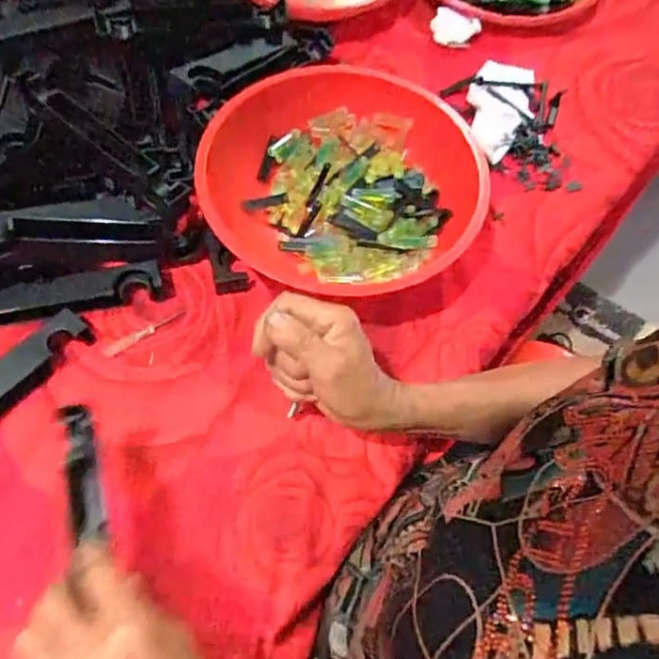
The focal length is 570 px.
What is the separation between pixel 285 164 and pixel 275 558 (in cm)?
37.0

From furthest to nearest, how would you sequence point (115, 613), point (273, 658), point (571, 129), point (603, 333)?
point (603, 333), point (571, 129), point (273, 658), point (115, 613)

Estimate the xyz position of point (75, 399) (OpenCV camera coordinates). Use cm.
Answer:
(-20.6, 5.6, 45.2)

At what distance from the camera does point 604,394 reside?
0.303 m

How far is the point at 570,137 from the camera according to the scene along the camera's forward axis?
0.640 meters

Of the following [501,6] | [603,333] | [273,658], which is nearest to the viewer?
[273,658]

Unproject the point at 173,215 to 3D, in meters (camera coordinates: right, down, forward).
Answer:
(-0.140, -0.102, 0.507)

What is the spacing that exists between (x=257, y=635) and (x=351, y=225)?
344mm

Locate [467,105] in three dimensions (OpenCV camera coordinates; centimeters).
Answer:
(15.6, -25.3, 66.0)

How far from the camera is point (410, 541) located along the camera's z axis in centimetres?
37.3

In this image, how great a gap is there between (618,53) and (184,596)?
0.764 metres

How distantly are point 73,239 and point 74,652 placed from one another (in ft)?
1.014

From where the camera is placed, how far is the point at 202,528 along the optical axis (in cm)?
42.3

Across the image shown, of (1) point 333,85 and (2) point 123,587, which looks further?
(1) point 333,85

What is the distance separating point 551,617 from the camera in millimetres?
219

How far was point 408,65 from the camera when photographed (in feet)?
2.227

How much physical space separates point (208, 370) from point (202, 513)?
11.5 centimetres

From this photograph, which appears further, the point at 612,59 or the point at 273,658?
the point at 612,59

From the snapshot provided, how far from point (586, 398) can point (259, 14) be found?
0.545 meters

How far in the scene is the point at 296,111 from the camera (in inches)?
22.04

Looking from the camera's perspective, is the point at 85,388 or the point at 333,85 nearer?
the point at 85,388

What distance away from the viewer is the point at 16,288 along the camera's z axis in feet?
1.548

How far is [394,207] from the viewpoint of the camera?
1.772 feet
